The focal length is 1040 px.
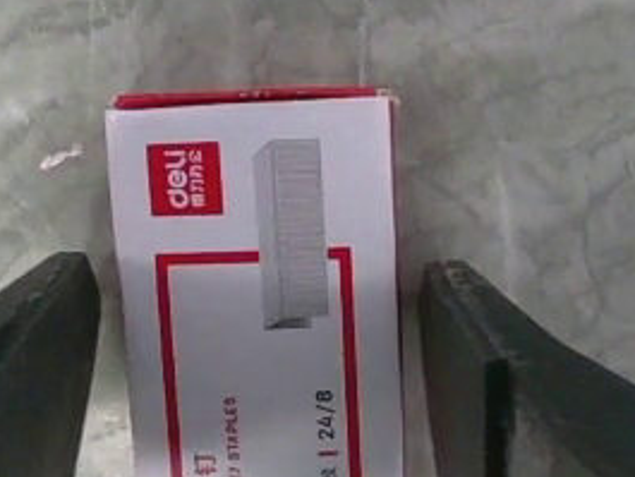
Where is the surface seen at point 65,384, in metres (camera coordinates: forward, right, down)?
(0.131, -0.031, 0.018)

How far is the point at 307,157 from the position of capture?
141 mm

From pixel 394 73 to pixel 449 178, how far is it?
0.057 feet

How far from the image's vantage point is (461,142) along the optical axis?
149 millimetres

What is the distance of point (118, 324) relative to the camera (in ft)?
0.519

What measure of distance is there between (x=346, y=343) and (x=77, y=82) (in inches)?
2.12

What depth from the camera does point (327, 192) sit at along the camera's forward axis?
14.2 centimetres

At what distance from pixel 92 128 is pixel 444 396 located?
6.6 centimetres

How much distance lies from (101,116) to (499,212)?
0.060 meters

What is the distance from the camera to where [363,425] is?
5.83 inches

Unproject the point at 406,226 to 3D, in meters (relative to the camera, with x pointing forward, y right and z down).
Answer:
(0.153, 0.013, -0.002)

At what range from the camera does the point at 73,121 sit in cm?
15.1

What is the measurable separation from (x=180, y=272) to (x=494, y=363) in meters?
0.057

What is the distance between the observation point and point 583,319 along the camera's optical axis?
155mm

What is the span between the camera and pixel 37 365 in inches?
4.56

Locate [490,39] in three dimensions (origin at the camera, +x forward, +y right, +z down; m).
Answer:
(0.146, 0.024, -0.028)

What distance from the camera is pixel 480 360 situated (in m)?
0.102

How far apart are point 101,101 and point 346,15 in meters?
0.038
